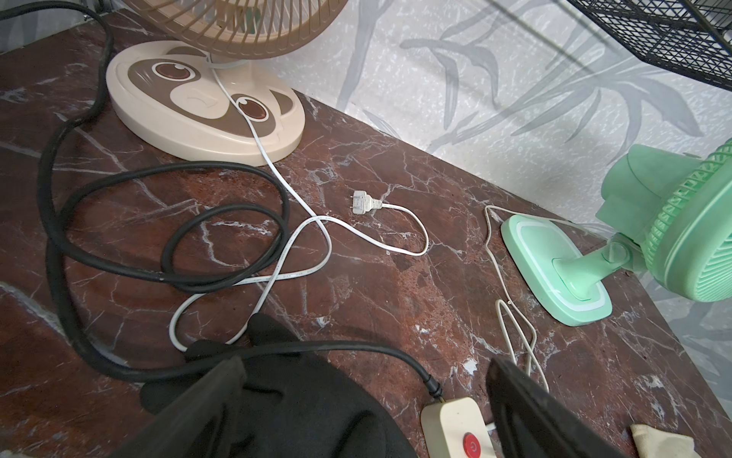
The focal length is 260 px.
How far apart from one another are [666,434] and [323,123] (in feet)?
2.08

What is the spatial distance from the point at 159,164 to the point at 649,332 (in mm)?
822

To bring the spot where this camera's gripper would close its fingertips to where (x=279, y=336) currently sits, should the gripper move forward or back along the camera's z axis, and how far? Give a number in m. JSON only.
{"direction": "forward", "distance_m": 0.117}

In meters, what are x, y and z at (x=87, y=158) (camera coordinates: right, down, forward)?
(-0.255, -0.060, 0.236)

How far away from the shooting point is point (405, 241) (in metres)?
0.35

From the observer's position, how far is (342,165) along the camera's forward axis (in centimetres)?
38.4

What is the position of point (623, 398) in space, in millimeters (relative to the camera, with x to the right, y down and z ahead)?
(361, 223, 357)

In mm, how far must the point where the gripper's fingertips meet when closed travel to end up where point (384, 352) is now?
142

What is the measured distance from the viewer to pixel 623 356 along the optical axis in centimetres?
41.2

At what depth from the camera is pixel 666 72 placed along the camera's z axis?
430 mm

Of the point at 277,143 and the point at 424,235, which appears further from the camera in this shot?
the point at 424,235

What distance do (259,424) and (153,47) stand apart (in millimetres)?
415

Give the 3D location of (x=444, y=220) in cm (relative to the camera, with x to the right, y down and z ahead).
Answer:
(12.9, -1.0, 41.3)

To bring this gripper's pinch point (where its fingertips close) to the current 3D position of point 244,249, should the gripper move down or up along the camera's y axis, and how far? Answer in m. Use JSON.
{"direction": "up", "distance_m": 0.031}

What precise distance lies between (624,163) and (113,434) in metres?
0.59

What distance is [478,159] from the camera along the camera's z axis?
56.2cm

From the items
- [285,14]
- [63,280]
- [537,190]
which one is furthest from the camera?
[537,190]

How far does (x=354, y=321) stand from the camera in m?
0.26

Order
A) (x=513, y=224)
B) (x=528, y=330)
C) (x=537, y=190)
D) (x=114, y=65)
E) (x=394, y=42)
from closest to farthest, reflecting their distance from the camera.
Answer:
(x=114, y=65) → (x=528, y=330) → (x=394, y=42) → (x=513, y=224) → (x=537, y=190)

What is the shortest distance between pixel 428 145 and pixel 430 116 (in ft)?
0.19

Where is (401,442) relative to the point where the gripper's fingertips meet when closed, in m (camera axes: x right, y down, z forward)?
(0.029, 0.108, 0.107)

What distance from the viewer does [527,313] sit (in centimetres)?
37.1

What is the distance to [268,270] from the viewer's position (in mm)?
249

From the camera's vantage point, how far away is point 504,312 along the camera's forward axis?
35.3cm

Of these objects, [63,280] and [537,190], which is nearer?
[63,280]

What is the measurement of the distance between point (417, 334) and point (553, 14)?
0.48m

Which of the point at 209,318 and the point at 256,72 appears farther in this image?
the point at 256,72
